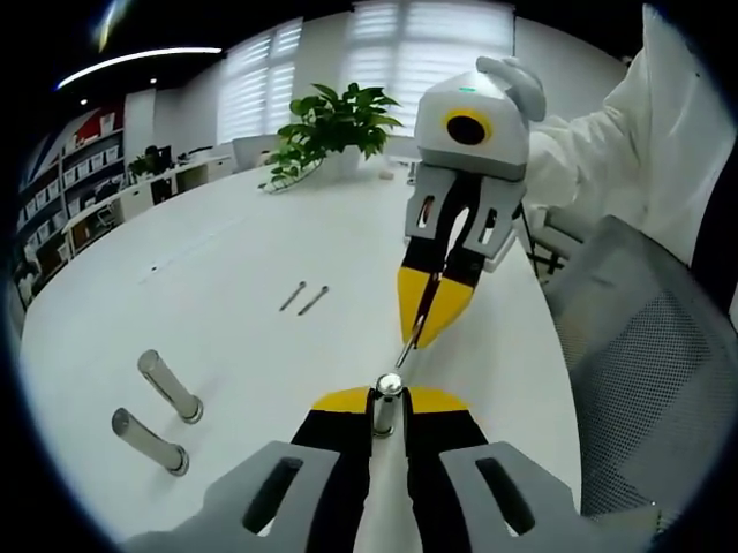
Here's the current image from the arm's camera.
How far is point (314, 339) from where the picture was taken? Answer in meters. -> Roughly 0.21 m.
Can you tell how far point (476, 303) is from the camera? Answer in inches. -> That's 11 in.
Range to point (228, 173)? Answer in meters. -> I'd say 2.37 m.
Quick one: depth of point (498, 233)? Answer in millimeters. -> Estimated at 141 mm.
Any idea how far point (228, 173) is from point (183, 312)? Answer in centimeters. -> Around 308 cm, point to point.
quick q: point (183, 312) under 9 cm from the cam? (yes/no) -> No.
